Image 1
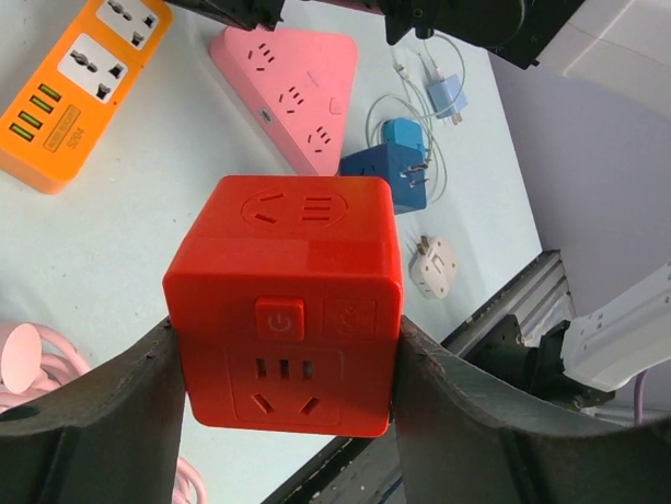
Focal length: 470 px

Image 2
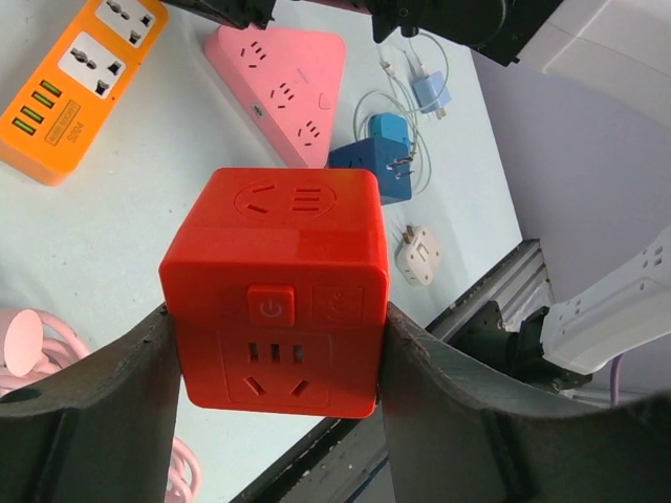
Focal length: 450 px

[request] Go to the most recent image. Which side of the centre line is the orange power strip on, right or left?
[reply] Left
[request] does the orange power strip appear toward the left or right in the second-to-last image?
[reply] Left
